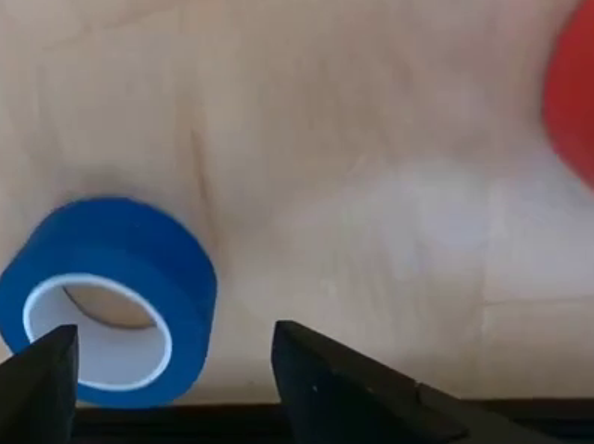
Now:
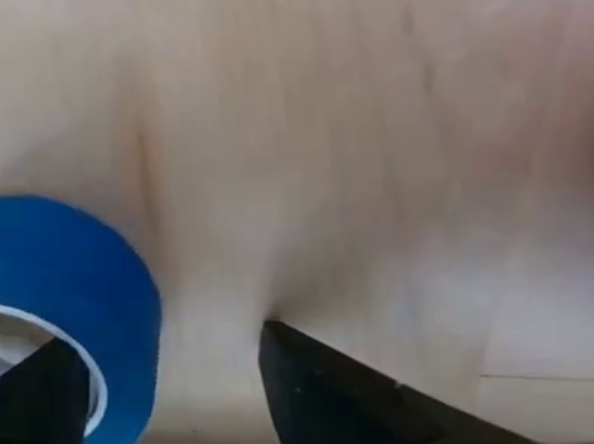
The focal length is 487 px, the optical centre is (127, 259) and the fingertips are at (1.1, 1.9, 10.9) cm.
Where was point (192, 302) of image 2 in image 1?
[240, 272]
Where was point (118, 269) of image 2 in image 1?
[180, 249]
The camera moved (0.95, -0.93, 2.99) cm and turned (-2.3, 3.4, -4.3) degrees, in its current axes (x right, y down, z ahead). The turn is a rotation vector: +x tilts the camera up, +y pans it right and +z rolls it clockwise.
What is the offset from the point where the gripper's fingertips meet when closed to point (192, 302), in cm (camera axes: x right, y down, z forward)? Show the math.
In image 1: (240, 272)
Lens distortion: small
Corrected for the turn = (240, 272) rotated by (2.3, -3.4, 4.3) degrees = (209, 260)
Parallax in y = 260 - 302 = -42 px
Pixels from centre = 260 - 259 = 1 px
Depth = (focal length × move down - pixels from centre × move ahead) / parallax = (487 × (-0.93) - 1 × 2.99) / (-42) = (-452.91 - 2.99) / (-42) = -455.9 / (-42) = 10.9 cm
Right of the camera = (x - centre x) × depth / focal length = (192 - 127) × 10.9 / 487 = 1.5 cm
Down from the camera = (y - centre y) × depth / focal length = (302 - 259) × 10.9 / 487 = 1.0 cm
From the fingertips = (right, down, depth) - fingertips = (1.5, 1.0, 10.9) - (1.1, 1.9, 10.9) = (0.4, -0.9, 0.0) cm
Between the fingers? yes
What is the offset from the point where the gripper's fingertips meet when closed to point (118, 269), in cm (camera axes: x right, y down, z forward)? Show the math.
In image 1: (180, 249)
Lens distortion: small
Corrected for the turn = (180, 249) rotated by (2.3, -3.4, 4.3) degrees = (152, 232)
Parallax in y = 232 - 269 = -37 px
Pixels from centre = 232 - 259 = -27 px
Depth = (focal length × move down - pixels from centre × move ahead) / parallax = (487 × (-0.93) - (-27) × 2.99) / (-37) = (-452.91 - (-80.73)) / (-37) = -372.18 / (-37) = 10.1 cm
Right of the camera = (x - centre x) × depth / focal length = (118 - 127) × 10.1 / 487 = -0.2 cm
Down from the camera = (y - centre y) × depth / focal length = (269 - 259) × 10.1 / 487 = 0.2 cm
From the fingertips = (right, down, depth) - fingertips = (-0.2, 0.2, 10.1) - (1.1, 1.9, 10.9) = (-1.3, -1.7, -0.8) cm
Between the fingers? no
